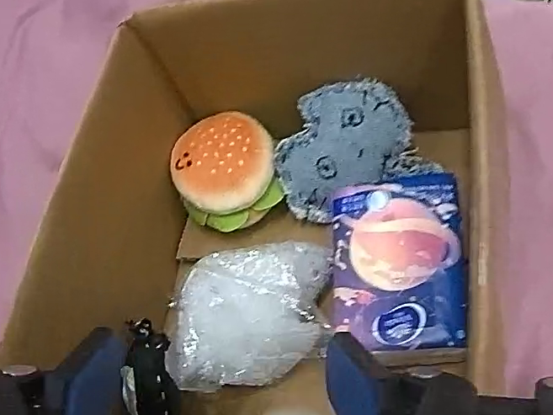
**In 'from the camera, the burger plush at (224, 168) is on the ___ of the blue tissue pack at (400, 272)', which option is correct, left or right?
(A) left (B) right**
A

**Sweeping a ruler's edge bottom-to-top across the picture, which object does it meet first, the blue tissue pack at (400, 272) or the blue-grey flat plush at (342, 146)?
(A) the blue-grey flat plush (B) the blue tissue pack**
B

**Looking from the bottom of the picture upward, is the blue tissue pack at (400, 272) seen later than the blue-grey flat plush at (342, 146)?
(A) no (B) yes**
A

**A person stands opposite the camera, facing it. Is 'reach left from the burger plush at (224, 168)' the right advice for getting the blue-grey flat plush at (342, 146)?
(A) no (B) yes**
B

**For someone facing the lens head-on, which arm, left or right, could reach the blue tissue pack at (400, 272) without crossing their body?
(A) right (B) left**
B

